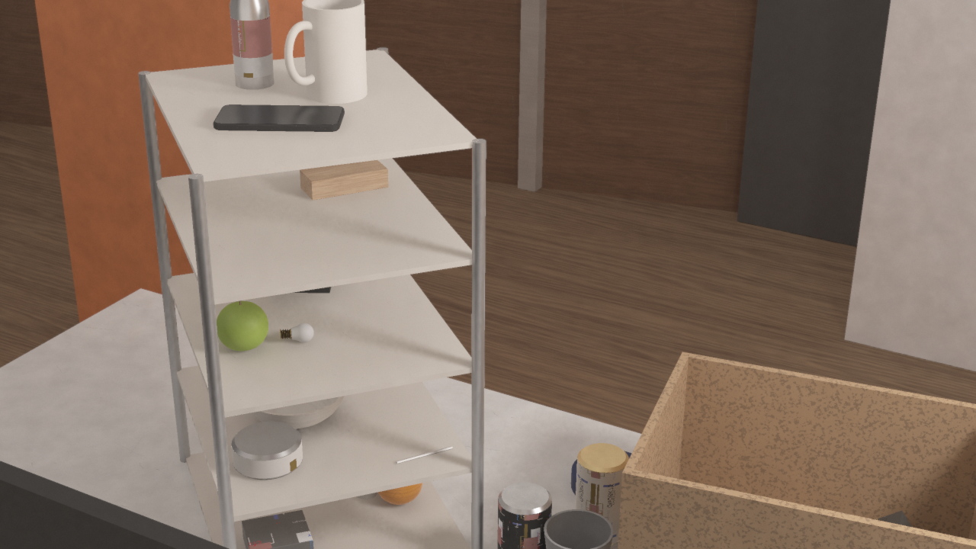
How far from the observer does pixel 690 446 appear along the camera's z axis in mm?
1853

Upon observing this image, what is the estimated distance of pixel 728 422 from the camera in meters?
1.817

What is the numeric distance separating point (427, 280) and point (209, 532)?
2487mm

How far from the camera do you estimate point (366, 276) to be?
1.527 meters

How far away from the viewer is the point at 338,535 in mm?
1798

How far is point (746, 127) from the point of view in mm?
4537

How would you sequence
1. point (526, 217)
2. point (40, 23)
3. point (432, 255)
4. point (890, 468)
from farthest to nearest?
point (526, 217) → point (40, 23) → point (890, 468) → point (432, 255)

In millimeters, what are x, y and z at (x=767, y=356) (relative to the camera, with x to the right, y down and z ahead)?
(781, 229, 3848)

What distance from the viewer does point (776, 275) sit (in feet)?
14.154

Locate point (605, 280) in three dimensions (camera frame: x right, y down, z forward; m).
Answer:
(0.363, 0.018, 4.276)

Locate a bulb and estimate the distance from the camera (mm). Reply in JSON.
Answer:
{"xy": [298, 332], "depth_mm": 1667}

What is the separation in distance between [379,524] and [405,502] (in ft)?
0.159

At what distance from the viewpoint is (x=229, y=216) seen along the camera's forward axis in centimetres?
166.9

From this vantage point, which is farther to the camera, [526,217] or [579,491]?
[526,217]

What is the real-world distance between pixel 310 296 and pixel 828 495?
0.727m

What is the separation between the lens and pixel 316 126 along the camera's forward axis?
1525 mm

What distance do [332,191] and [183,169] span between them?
1.139 meters

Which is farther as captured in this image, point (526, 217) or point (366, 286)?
point (526, 217)
